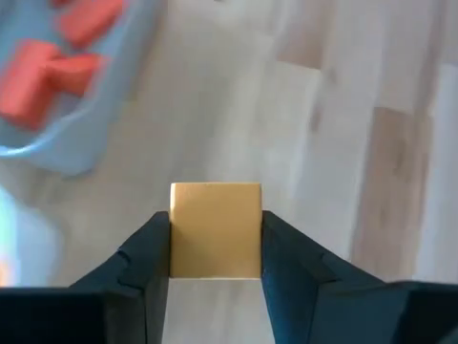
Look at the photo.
Distance of the orange block @ (x=23, y=95) from the lens? Tell me briefly. -> The camera is 0.213 m from the orange block @ (x=23, y=95).
longest dimension the orange block @ (x=23, y=95)
Tell me briefly. -> I'd guess 0.063 m.
